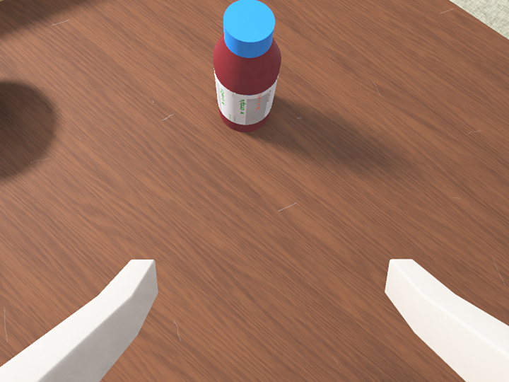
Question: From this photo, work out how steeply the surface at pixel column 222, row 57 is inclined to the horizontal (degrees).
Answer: 62

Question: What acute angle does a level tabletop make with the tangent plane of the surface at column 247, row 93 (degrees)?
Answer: 89

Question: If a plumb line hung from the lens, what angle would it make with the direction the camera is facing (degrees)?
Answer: 14

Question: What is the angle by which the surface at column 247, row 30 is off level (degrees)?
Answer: 0

